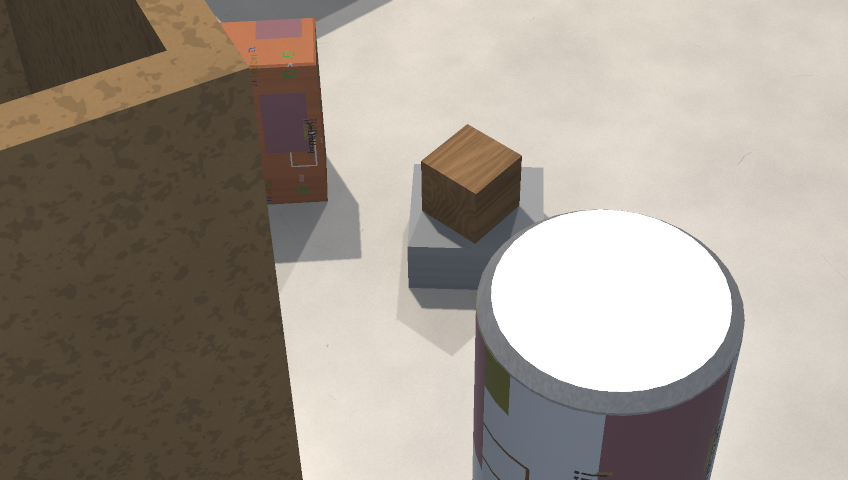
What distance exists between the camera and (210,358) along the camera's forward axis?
360 mm

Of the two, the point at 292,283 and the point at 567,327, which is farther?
the point at 292,283

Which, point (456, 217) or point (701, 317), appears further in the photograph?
point (456, 217)

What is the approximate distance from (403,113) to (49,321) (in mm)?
312

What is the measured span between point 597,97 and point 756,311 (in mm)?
129

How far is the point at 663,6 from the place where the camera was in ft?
2.19

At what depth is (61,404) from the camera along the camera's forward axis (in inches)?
13.60

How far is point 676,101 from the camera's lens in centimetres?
62.3

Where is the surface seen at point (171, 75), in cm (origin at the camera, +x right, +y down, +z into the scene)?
(-5.2, -3.4, 30.2)

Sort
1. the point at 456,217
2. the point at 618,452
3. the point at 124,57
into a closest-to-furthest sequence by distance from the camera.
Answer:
1. the point at 124,57
2. the point at 618,452
3. the point at 456,217

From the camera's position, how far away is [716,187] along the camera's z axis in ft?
1.93

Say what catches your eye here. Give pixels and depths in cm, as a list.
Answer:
- cube [471,183]: 52.2 cm

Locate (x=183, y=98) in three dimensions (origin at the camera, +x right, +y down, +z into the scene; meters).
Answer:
(-0.049, -0.029, 0.301)

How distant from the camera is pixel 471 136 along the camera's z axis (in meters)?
0.54

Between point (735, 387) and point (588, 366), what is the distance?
149 millimetres

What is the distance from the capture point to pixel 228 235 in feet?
1.10

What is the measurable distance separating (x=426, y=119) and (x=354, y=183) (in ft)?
0.16

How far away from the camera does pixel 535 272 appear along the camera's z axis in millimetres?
411
